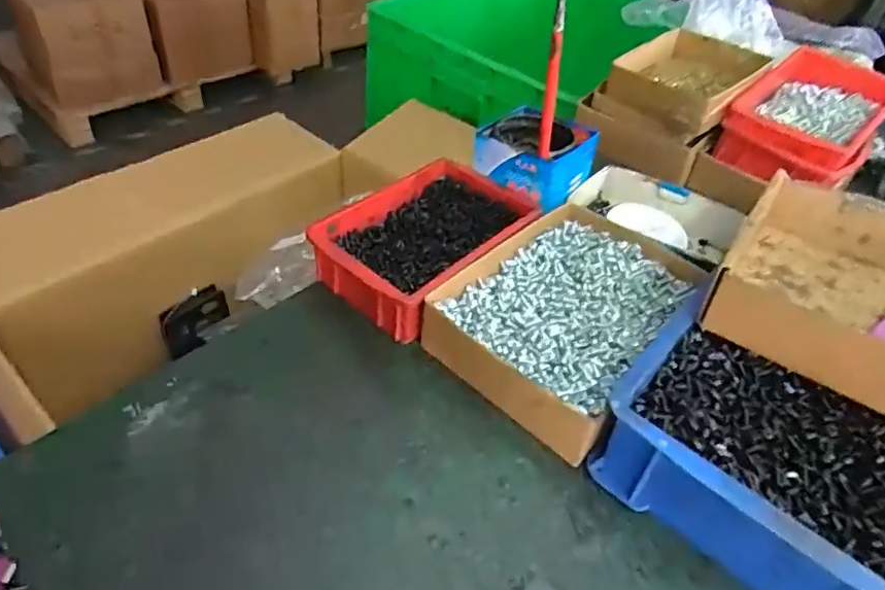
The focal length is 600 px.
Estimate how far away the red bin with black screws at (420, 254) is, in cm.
57.3
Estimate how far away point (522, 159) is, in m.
0.585
